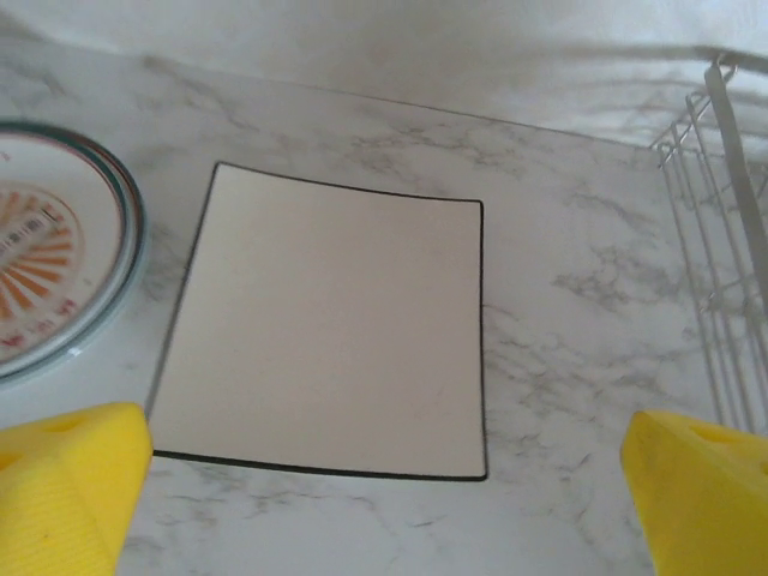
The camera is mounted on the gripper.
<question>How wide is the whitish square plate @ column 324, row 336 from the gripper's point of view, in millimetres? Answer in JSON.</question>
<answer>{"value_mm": 225}</answer>
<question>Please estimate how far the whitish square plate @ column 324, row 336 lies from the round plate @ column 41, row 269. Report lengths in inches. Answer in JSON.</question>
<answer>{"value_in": 7}</answer>
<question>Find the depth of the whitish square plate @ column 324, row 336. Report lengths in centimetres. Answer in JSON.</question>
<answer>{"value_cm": 34}</answer>
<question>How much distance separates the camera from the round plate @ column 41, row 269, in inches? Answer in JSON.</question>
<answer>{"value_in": 12}</answer>
